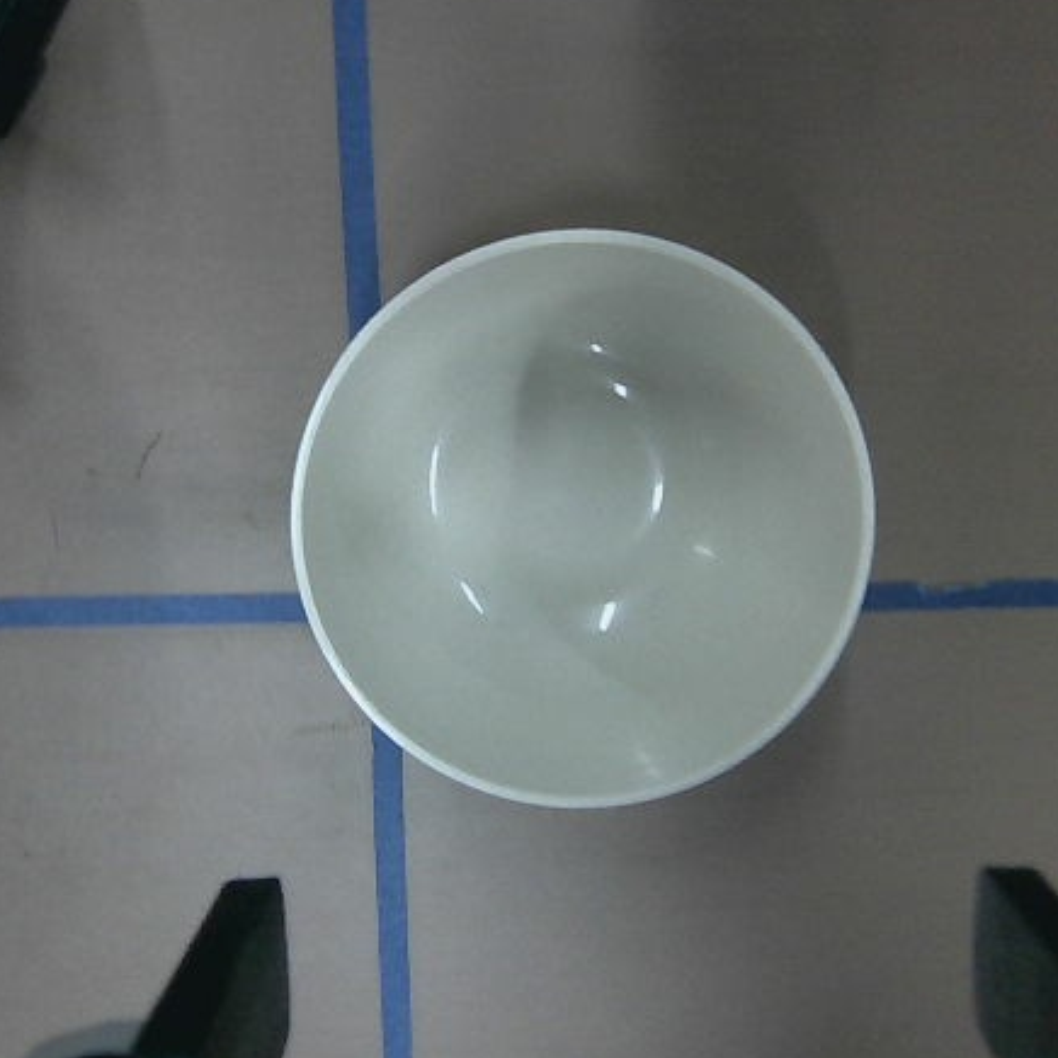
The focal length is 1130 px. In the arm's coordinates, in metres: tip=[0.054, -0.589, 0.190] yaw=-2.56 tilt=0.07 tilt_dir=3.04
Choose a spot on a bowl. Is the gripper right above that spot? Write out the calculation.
Bowl: at (586, 486)
Spot straight below the gripper: (545, 572)
Gap right in the image ≈ 0.014 m
Gap up in the image ≈ 0.028 m
Image right, in the arm's axes = (cos(yaw), sin(yaw)) = (cos(-2.56), sin(-2.56)) = (-0.836, -0.549)
Image up, in the arm's axes = (-sin(yaw), cos(yaw)) = (0.549, -0.836)
Move = gap right · image right + gap up · image up = 0.014 · (-0.836, -0.549) + 0.028 · (0.549, -0.836) = (0.004, -0.031) m
Target = tip + move = (0.054, -0.589) + (0.004, -0.031) = (0.058, -0.620) m
Length of the move = √(0.004² + (-0.031)²) = 0.031 m
Lined up (within 0.02 m)? 0.031 ≥ 0.02, so no
